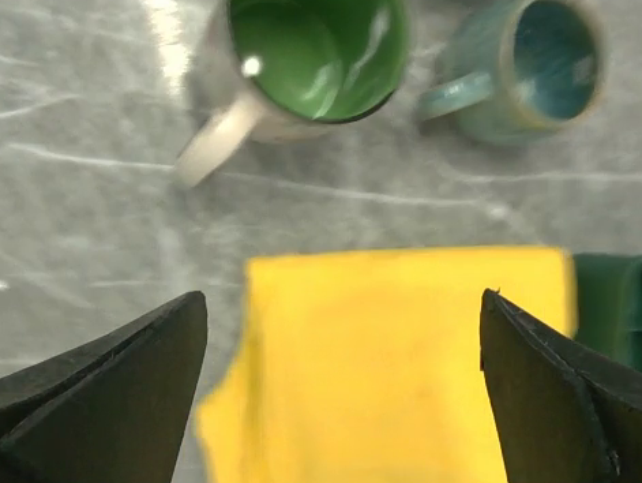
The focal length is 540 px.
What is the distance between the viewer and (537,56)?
41.1 centimetres

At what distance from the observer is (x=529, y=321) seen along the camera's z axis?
0.113 meters

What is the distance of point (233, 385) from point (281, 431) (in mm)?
45

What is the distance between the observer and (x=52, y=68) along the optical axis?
1.077 feet

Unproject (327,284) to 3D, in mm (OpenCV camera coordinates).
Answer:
(5, 29, 365)

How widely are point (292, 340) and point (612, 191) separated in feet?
1.106

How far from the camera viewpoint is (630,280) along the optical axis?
0.387 meters

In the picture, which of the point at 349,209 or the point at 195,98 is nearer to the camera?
the point at 195,98

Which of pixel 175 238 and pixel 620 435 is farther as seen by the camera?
pixel 175 238

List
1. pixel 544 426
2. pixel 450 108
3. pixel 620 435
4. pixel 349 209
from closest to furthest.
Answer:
pixel 620 435 < pixel 544 426 < pixel 450 108 < pixel 349 209

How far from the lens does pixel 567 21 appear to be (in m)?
0.368

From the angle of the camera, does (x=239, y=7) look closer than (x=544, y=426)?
No

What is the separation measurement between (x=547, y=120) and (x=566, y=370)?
0.993 ft

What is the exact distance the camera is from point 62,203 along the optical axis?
0.336 metres

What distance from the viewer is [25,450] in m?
0.072

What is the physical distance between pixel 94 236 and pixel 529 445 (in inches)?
12.04

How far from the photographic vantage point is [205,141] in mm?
273

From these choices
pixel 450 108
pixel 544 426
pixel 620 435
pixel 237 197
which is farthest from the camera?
pixel 237 197

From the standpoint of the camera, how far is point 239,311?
0.376 metres

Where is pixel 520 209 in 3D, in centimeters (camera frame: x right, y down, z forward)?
(17.1, -2.8, 44.9)

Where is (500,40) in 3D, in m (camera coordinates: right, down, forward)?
(0.116, -0.130, 0.336)

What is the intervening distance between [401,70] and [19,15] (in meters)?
0.225

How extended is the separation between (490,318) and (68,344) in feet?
0.964
